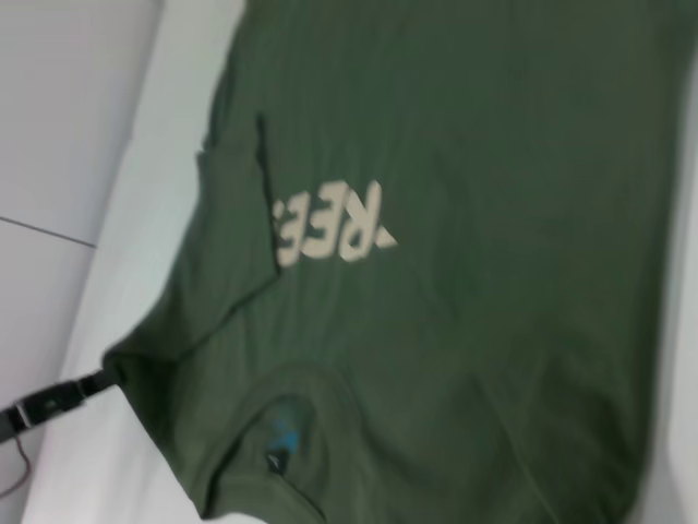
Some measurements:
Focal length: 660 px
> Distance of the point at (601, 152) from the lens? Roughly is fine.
I'd say 28 cm.
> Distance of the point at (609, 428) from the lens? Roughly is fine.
I'd say 25 cm.
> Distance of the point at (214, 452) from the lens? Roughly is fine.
I'd say 48 cm.
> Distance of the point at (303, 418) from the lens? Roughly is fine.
I'd say 40 cm.
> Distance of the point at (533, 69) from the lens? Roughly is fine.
I'd say 33 cm.
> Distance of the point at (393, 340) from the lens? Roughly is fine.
I'd say 36 cm.
